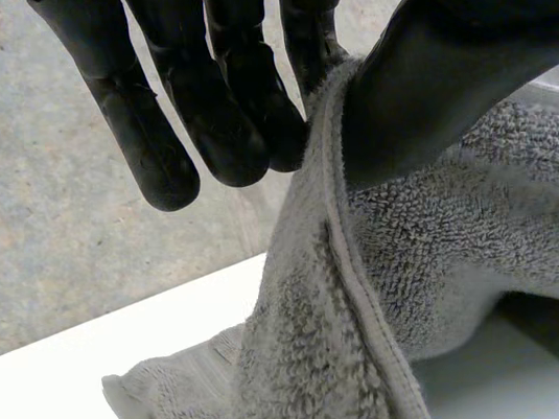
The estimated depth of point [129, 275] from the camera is 60.1 centimeters.
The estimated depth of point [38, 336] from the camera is 55.4 centimeters.
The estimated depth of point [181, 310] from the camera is 54.6 centimeters.
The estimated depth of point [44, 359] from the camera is 49.8 centimeters.
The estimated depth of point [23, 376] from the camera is 47.1 centimeters.
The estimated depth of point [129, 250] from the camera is 59.9 centimeters.
